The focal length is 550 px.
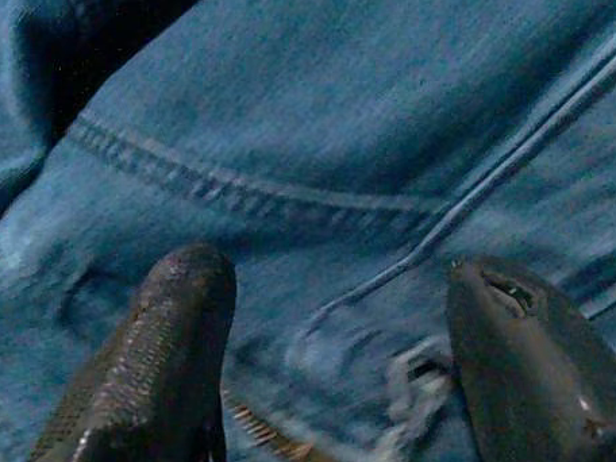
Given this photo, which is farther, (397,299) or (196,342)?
(397,299)

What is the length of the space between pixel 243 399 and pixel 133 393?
0.192ft

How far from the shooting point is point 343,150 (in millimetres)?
108

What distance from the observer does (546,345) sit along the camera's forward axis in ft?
0.224

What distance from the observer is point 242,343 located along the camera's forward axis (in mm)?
117

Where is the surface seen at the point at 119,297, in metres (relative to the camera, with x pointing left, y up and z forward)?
(0.045, -0.016, 0.130)

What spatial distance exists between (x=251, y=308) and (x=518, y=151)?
0.205 ft

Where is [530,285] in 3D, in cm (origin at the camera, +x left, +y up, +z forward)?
(-3.3, -0.8, 8.2)

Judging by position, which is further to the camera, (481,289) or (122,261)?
(122,261)

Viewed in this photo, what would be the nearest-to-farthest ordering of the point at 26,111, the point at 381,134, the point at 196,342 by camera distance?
the point at 196,342, the point at 381,134, the point at 26,111

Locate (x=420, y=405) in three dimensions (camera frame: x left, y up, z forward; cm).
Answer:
(-2.1, -3.3, 10.3)

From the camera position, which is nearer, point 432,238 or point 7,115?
point 432,238

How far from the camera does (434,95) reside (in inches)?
4.03

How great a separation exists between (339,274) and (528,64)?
5.4cm

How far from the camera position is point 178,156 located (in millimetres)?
122

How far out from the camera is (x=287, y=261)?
0.383 ft

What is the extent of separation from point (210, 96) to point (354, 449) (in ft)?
0.265

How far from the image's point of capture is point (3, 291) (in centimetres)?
13.3

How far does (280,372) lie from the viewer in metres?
0.112

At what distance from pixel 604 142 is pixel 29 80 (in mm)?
139

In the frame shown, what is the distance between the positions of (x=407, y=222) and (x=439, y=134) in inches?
0.72

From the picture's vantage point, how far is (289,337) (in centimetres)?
11.4

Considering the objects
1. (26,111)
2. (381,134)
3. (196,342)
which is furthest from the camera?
(26,111)
